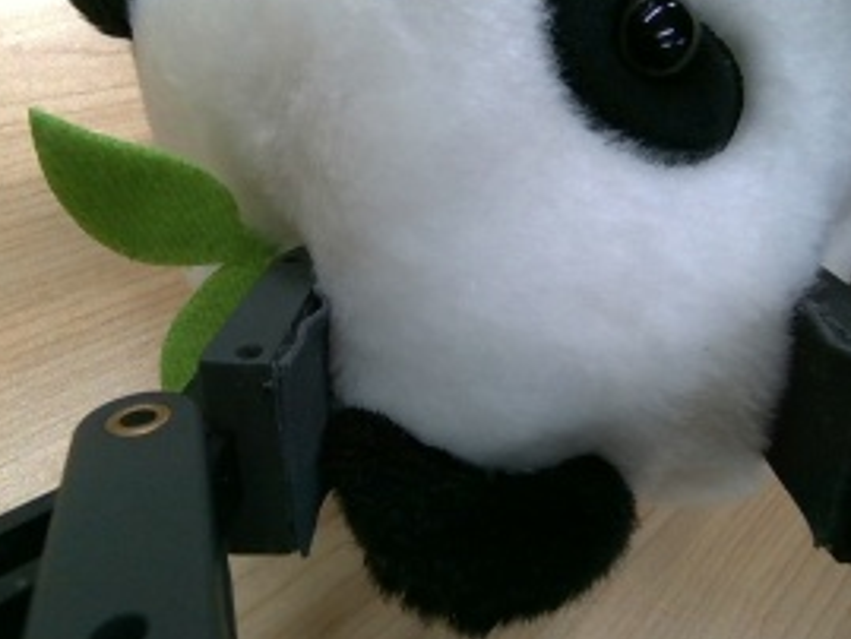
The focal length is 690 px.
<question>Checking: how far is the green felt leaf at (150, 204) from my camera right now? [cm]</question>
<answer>9.7cm.</answer>
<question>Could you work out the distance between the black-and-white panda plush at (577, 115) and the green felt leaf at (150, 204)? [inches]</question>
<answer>2.4in.</answer>
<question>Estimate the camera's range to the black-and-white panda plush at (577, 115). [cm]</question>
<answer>8.2cm.</answer>
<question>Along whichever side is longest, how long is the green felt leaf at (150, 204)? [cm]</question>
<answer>3.3cm.</answer>
